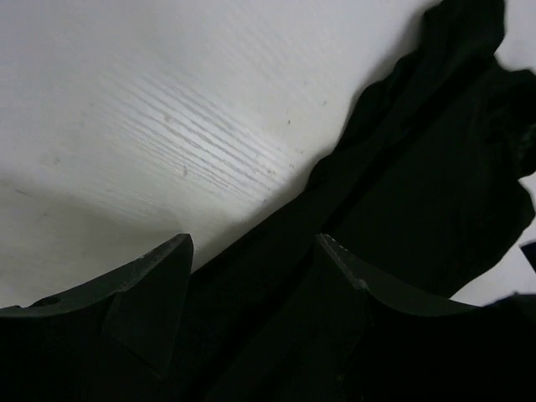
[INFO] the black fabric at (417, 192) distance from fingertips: 16.4 cm.
